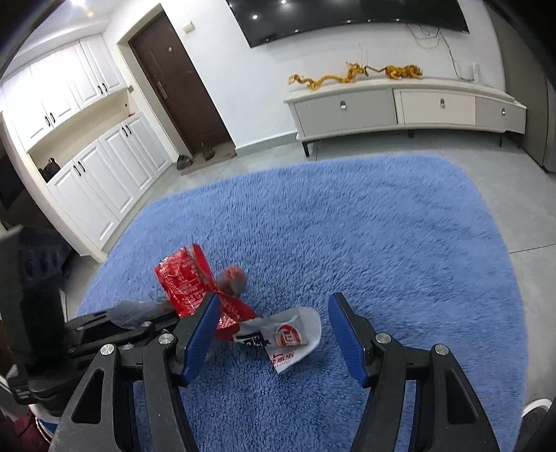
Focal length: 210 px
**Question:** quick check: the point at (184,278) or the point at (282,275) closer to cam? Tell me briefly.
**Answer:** The point at (184,278).

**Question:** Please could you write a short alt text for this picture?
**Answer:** A black gripper reaches toward crumpled red and white items on a blue textured surface in a tilted view of a home.

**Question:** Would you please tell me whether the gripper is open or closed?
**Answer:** It looks open.

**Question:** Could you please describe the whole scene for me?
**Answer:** The view looks across a room with a large blue textured surface in the middle, where some crumpled red and white items lie near black gripper parts. Behind it are a long low cabinet with a golden dragon-like ornament on top and a dark screen on the wall above. White cupboards and a dark brown door are on the left, and the picture is tilted.

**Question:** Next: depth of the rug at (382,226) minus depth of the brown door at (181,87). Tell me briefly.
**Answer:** Estimated -62.5 in.

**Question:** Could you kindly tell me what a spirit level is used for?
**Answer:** A spirit level is used to check whether a surface is perfectly horizontal or vertical.

